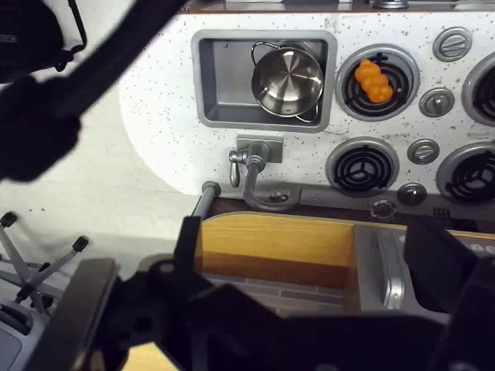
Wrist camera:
object width the rectangular sink basin (cm) = 18.0
distance camera to the rectangular sink basin (cm) = 79.8
the rectangular sink basin estimated length (cm) = 25.5
